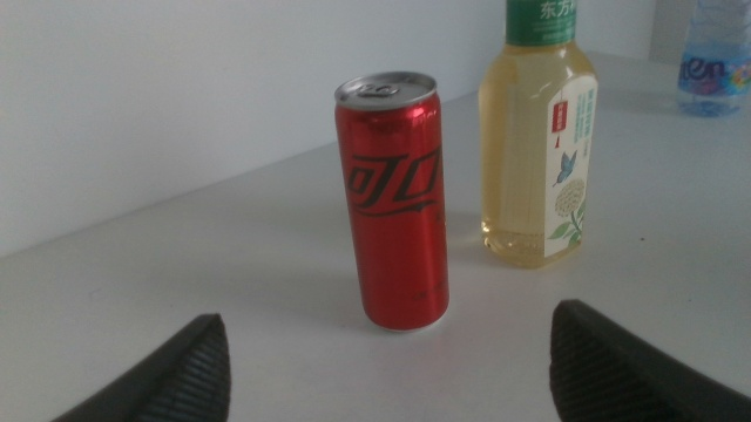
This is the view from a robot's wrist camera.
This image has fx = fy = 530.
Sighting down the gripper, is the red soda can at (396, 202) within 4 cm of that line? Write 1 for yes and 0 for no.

1

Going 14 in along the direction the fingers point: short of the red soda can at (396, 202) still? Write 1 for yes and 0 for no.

0

